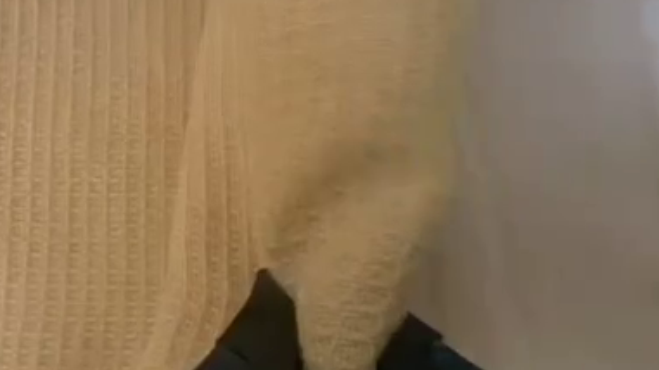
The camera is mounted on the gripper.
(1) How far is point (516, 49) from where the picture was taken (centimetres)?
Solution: Looks like 15.2 cm.
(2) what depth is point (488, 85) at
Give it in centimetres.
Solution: Estimated at 14.8 cm.
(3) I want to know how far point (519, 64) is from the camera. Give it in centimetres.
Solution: Estimated at 15.1 cm.
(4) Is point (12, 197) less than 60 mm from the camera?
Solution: no
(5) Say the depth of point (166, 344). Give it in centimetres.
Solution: Maybe 11.5 cm.
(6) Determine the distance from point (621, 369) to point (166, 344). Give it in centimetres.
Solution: About 10.7 cm, straight-line.
